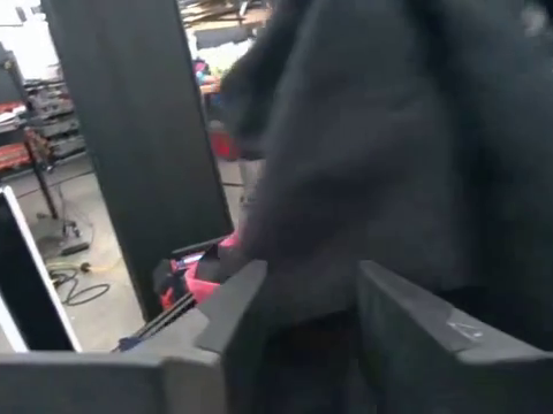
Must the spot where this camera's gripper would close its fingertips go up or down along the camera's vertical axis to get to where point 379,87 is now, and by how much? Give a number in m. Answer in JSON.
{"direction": "up", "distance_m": 0.059}

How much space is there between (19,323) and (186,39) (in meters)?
1.28

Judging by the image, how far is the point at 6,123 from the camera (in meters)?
2.62

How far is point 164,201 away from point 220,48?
1.92 meters

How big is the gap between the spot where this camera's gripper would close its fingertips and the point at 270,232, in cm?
1.8

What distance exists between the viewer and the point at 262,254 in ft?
0.36

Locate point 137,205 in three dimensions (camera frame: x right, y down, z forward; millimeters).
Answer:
(-613, -7, 1650)

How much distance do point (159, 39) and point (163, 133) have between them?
391mm

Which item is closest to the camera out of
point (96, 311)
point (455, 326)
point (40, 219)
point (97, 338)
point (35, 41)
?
point (455, 326)

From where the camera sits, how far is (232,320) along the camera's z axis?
0.07m

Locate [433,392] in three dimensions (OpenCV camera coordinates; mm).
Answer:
(28, 33, 65)

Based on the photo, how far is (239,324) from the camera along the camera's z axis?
2.67 inches

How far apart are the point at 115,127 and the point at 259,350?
1.61m

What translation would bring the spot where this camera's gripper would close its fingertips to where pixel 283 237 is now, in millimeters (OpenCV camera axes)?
(-9, -11, 1)

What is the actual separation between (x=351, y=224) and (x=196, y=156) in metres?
1.74

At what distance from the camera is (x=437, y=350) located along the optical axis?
0.06 meters

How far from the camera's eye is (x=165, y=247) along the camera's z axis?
1770mm

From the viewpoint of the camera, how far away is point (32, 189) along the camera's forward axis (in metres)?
3.67

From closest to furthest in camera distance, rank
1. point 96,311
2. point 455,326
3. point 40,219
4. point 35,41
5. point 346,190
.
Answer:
point 455,326 → point 346,190 → point 96,311 → point 40,219 → point 35,41

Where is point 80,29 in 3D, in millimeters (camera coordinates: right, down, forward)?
(-723, -655, 1371)

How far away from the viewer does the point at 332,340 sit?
0.343 ft

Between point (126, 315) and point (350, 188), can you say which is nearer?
point (350, 188)

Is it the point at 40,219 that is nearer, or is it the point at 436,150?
the point at 436,150

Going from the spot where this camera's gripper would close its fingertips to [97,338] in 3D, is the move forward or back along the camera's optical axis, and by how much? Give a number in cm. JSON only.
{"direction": "forward", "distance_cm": 175.1}

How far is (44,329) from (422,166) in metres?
1.45

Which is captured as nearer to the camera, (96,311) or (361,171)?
(361,171)

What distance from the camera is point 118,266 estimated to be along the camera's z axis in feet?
8.38
